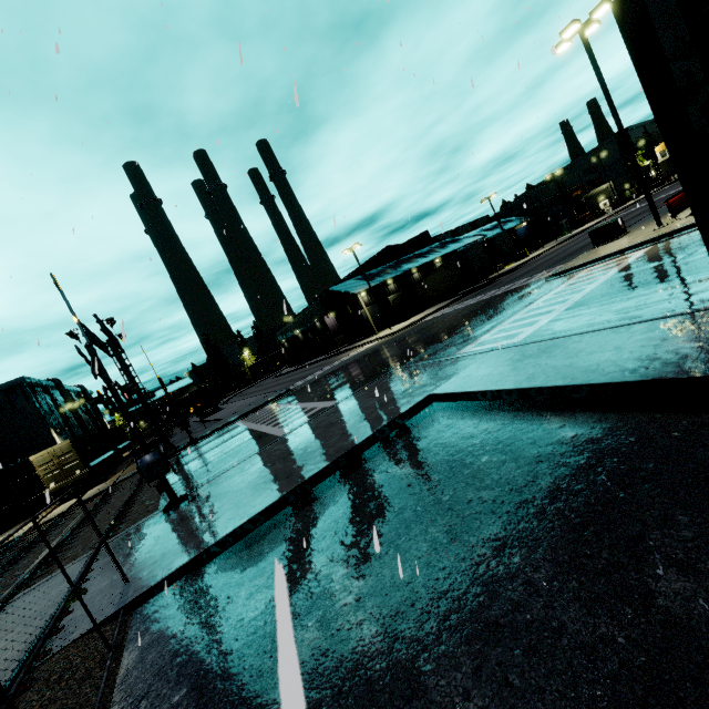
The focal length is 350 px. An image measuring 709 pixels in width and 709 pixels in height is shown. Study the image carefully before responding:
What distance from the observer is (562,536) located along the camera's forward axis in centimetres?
359

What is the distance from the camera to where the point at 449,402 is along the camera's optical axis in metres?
8.99

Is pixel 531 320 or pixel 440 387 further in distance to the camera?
pixel 531 320

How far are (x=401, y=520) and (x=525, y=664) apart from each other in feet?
8.40

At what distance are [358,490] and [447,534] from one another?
2566mm

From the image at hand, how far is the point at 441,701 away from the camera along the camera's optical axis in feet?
8.82

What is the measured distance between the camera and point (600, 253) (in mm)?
18484

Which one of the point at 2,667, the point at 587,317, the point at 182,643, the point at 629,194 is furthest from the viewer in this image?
the point at 629,194

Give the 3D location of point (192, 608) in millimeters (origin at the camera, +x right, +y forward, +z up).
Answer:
(-2273, 4965, -3561)

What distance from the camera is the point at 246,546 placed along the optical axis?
21.8ft

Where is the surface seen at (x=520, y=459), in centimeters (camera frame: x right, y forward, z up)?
(243, 521, -154)

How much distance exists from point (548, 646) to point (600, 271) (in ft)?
53.4

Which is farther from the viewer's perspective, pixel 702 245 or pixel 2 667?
pixel 702 245

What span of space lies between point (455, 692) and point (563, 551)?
5.22ft

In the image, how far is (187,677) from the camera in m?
3.70

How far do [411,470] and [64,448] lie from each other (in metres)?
31.0

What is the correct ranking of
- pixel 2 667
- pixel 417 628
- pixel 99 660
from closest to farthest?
1. pixel 417 628
2. pixel 99 660
3. pixel 2 667

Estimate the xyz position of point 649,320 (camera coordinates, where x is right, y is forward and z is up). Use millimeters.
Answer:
(5495, 6598, 629)

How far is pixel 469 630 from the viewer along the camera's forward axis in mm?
3111

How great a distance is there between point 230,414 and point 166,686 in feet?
94.9

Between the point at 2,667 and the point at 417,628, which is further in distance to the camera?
the point at 2,667

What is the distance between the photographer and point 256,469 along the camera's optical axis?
384 inches

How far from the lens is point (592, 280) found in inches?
556
